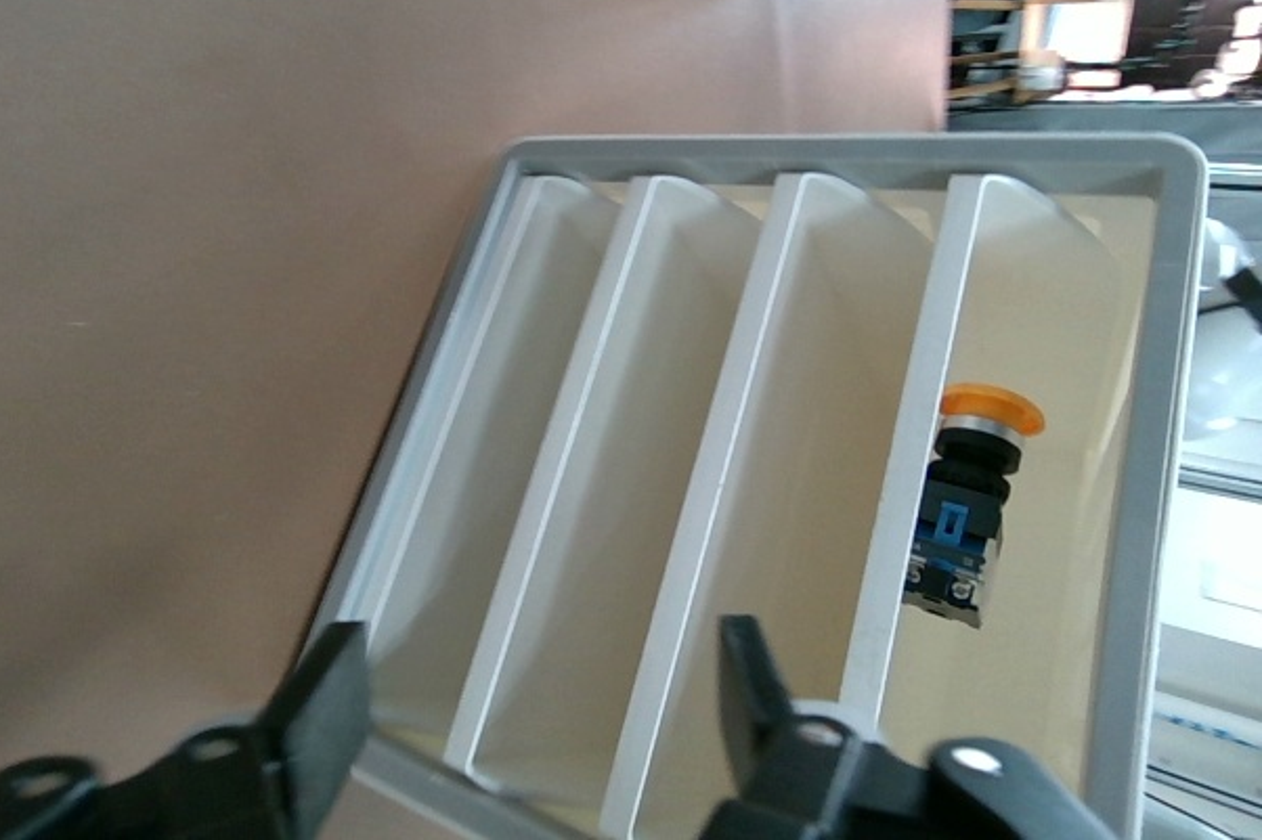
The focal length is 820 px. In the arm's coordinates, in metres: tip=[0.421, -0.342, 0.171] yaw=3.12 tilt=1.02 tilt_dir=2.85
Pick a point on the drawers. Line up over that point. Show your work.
Drawers: at (717, 463)
Where the gripper would land: (91, 456)
Error right in the image ≈ 0.137 m
Error up in the image ≈ -0.022 m
Image right, in the arm's axes = (cos(yaw), sin(yaw)) = (cos(3.12), sin(3.12)) = (-1.000, 0.022)
Image up, in the arm's axes = (-sin(yaw), cos(yaw)) = (-0.022, -1.000)
Move = error right · image right + error up · image up = 0.137 · (-1.000, 0.022) + (-0.022) · (-0.022, -1.000) = (-0.137, 0.025) m
New position = tip + move = (0.421, -0.342) + (-0.137, 0.025) = (0.284, -0.317) m
Length of the move = √((-0.137)² + 0.025²) = 0.139 m
Lined up already (within 0.02 m)? 0.139 ≥ 0.02, so no
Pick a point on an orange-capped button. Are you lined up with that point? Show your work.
Orange-capped button: at (969, 514)
Where the gripper would land: (91, 456)
Error right in the image ≈ 0.158 m
Error up in the image ≈ -0.030 m
Image right, in the arm's axes = (cos(yaw), sin(yaw)) = (cos(3.12), sin(3.12)) = (-1.000, 0.022)
Image up, in the arm's axes = (-sin(yaw), cos(yaw)) = (-0.022, -1.000)
Move = error right · image right + error up · image up = 0.158 · (-1.000, 0.022) + (-0.030) · (-0.022, -1.000) = (-0.157, 0.033) m
New position = tip + move = (0.421, -0.342) + (-0.157, 0.033) = (0.264, -0.309) m
Length of the move = √((-0.157)² + 0.033²) = 0.160 m
Lined up (within 0.02 m)? 0.160 ≥ 0.02, so no
